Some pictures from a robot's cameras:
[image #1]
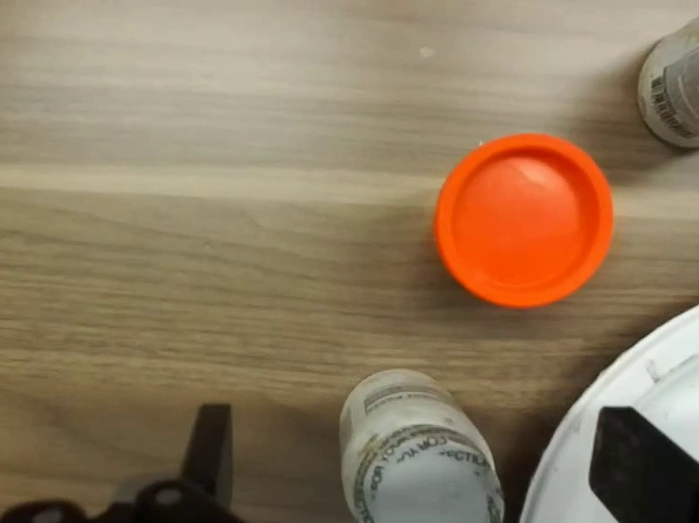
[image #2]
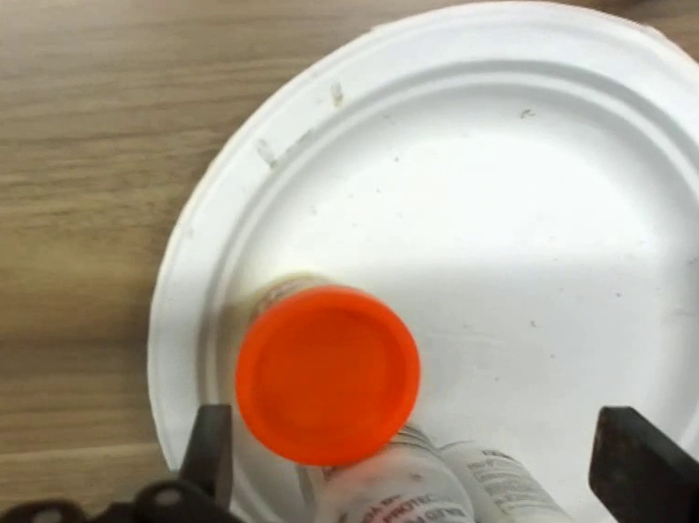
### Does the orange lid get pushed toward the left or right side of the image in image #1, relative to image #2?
right

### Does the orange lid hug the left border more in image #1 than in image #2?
no

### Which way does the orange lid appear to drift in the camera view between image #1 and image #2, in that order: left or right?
left

